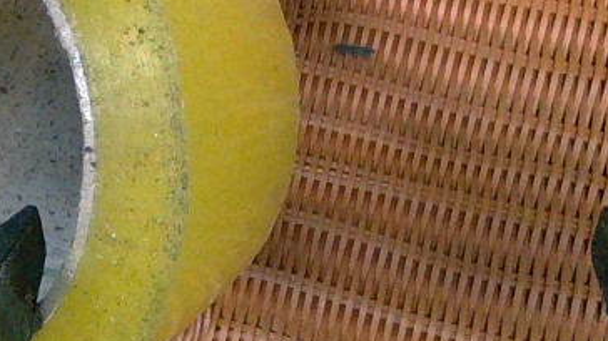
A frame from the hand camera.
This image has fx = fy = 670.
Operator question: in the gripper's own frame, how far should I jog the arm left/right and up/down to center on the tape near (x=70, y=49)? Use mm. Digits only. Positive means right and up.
(-33, 26)

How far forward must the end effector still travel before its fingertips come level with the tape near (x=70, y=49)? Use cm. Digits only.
0.6

